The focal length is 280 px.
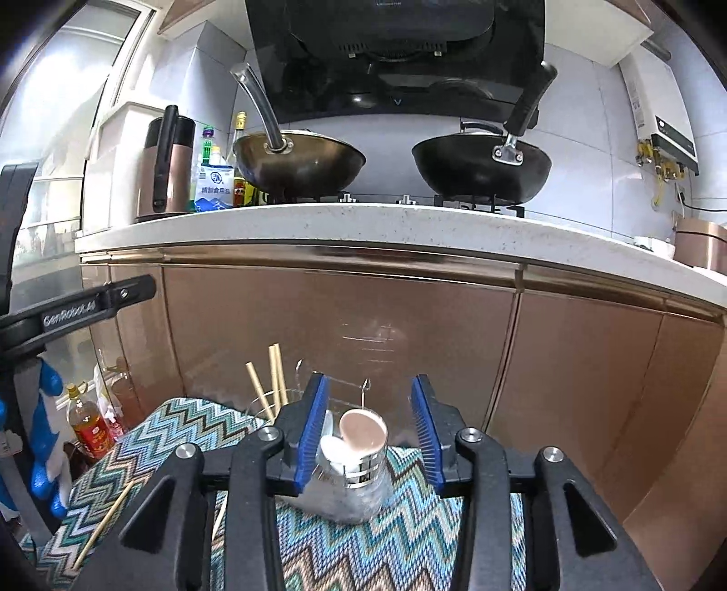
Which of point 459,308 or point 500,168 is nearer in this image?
point 459,308

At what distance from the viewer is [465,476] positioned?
2.54 inches

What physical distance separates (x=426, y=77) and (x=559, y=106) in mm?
505

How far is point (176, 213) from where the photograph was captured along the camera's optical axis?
49.4 centimetres

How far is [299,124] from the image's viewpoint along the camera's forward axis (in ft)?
2.722

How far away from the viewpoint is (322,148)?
0.494 meters

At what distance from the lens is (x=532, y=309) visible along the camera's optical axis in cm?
30.6

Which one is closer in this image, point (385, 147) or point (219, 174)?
point (219, 174)

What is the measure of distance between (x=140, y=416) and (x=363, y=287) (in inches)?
31.94

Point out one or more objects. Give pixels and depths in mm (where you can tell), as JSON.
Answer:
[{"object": "clear glass jar", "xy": [350, 482]}, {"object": "loose chopstick", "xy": [104, 522]}, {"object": "kettle", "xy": [166, 168], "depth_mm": 415}, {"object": "zigzag-patterned cloth", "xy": [400, 537], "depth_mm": 235}, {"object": "white counter", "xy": [364, 223], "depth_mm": 311}]

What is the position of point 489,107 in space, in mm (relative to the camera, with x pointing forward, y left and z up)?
(644, -370, 628)

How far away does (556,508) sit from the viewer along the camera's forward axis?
0.044m

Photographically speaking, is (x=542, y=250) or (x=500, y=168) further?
(x=500, y=168)

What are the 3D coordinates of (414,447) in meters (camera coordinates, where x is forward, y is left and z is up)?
(0.390, -0.068, -0.211)

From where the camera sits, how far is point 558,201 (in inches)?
28.69

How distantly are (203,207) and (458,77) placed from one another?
2.651 ft

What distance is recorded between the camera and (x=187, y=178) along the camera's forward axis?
0.502 meters

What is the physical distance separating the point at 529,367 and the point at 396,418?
0.661 ft
